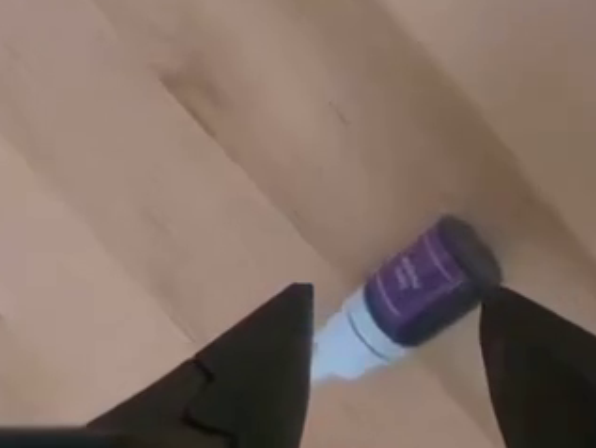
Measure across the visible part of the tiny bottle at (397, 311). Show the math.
Physical size ≈ 1.7 cm
Edge pixels: (370, 277), (422, 342)
Apparent size = √((422 − 370)² + (342 − 277)²) = 83 px
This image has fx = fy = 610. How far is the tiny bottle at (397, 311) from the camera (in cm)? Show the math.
Distance = focal length × physical size ÷ apparent size = 610 × 1.7 ÷ 83 = 12.5 cm
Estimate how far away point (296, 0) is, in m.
0.129
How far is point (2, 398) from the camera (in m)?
0.190
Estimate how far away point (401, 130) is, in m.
0.131
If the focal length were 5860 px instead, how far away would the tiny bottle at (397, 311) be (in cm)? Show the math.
Distance = focal length × physical size ÷ apparent size = 5860 × 1.7 ÷ 83 = 120.0 cm
